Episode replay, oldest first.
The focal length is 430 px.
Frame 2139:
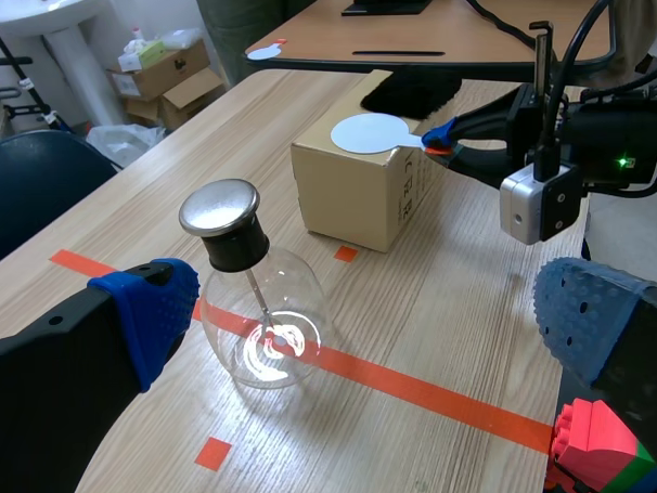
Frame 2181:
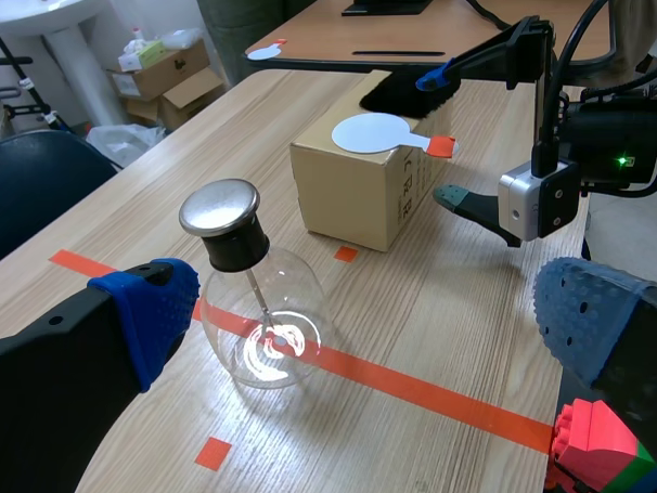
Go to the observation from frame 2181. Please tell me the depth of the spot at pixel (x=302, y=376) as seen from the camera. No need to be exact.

328 mm.

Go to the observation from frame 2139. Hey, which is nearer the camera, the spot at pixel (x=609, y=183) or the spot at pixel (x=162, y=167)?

The spot at pixel (x=609, y=183).

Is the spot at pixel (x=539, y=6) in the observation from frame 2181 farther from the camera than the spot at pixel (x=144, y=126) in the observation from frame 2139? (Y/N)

N.

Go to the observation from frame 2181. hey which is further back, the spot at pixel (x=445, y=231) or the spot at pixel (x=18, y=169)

The spot at pixel (x=18, y=169).

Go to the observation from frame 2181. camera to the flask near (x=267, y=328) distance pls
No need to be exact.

294 mm.

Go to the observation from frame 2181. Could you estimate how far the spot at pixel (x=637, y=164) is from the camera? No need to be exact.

299 mm.

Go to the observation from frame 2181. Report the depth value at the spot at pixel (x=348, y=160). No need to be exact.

370 mm.

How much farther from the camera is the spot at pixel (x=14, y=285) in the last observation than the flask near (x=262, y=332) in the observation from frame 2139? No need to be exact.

172 mm.

